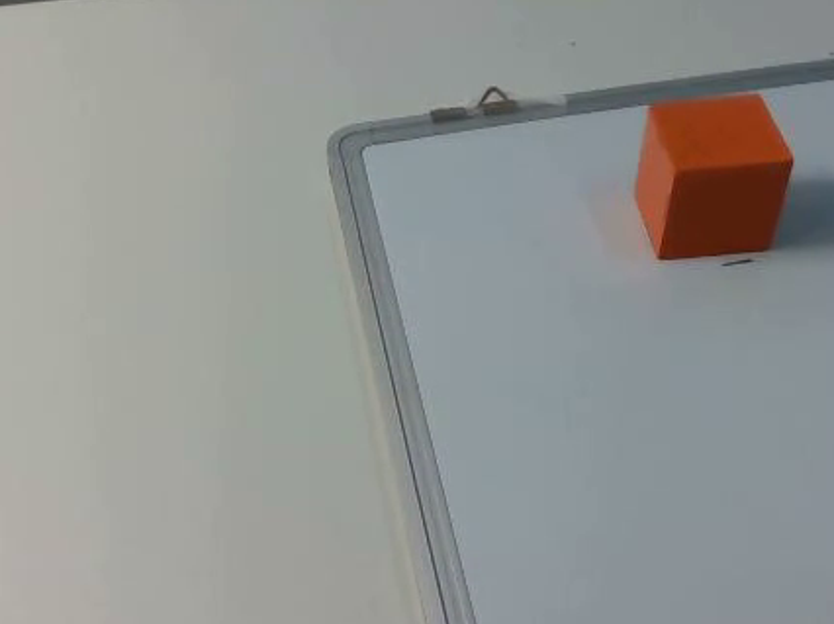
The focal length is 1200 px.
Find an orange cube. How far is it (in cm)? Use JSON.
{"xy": [717, 161], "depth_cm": 49.7}
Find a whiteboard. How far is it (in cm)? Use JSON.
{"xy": [674, 458], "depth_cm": 46.6}
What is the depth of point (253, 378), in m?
0.517
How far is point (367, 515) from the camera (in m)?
0.464
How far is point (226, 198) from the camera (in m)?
0.600
